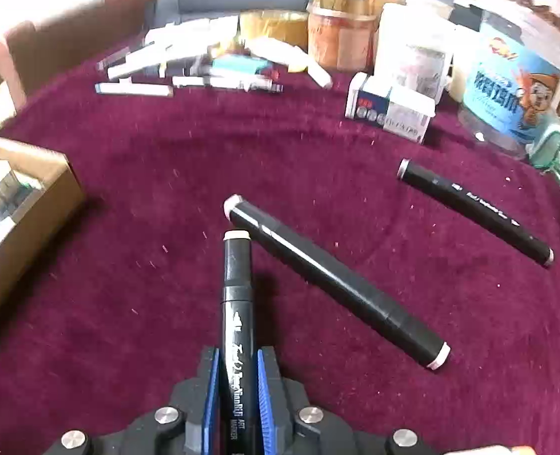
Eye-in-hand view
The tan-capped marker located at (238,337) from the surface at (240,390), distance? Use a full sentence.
In the real scene, the tan-capped marker located at (238,337) and the surface at (240,390) are separated by 0.8 in, point to point.

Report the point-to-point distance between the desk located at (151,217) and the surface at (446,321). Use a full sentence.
The actual distance between the desk located at (151,217) and the surface at (446,321) is close to 7.6 in.

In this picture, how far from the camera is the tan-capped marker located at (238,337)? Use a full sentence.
The picture puts the tan-capped marker located at (238,337) at a depth of 4.3 in.

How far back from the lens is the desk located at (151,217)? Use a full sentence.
The distance between the lens and the desk located at (151,217) is 7.5 in.

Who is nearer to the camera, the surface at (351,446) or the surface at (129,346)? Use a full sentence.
Of the surface at (351,446) and the surface at (129,346), the lower depth value goes to the surface at (351,446).

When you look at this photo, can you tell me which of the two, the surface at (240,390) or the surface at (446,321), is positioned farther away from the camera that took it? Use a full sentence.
Between the surface at (240,390) and the surface at (446,321), the greater distance from the camera belongs to the surface at (446,321).

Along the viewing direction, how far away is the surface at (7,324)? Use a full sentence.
From the viewpoint of this photo, the surface at (7,324) is 5.2 in away.

